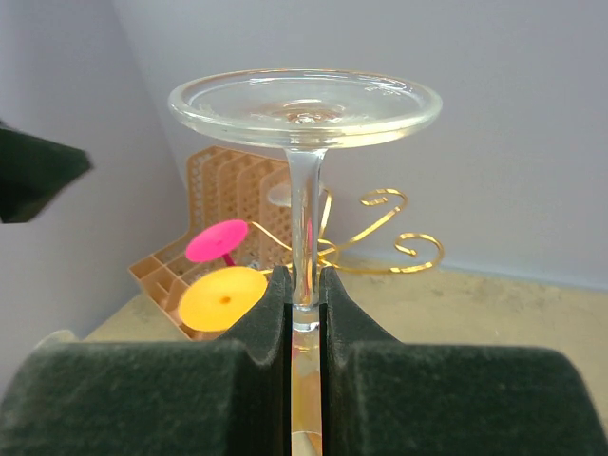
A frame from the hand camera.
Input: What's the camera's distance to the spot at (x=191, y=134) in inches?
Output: 38.3
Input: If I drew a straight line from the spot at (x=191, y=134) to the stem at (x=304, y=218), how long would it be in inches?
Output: 37.5
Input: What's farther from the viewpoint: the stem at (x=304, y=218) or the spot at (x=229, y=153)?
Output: spot at (x=229, y=153)
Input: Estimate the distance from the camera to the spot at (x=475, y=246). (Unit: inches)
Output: 30.0
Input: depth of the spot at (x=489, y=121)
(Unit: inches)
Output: 24.4
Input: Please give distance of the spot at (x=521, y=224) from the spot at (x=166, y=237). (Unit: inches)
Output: 34.9
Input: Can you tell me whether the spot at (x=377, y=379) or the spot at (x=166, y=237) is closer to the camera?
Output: spot at (x=377, y=379)
